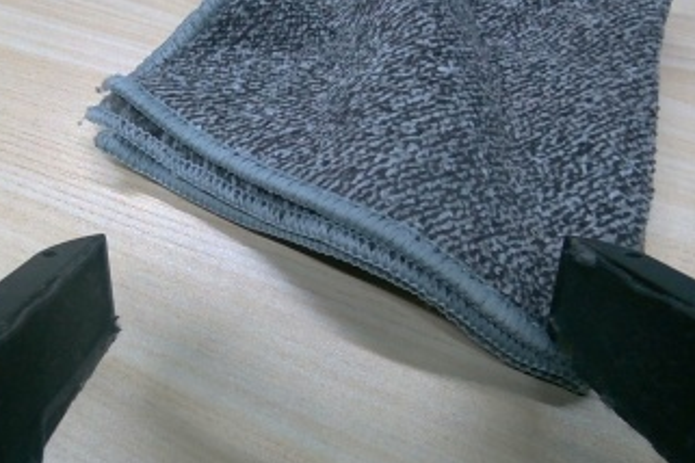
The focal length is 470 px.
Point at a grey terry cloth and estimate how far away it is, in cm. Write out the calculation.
Position in the image: (395, 107)
Edge pixels: (202, 5), (650, 185)
Apparent size = √((650 − 202)² + (185 − 5)²) = 483 px
Real size ≈ 12.6 cm
Depth = focal length × real size / apparent size = 470 × 12.6 / 483 = 12.3 cm
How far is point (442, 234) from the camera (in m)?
0.099
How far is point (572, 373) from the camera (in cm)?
9.8
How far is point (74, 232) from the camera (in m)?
0.130
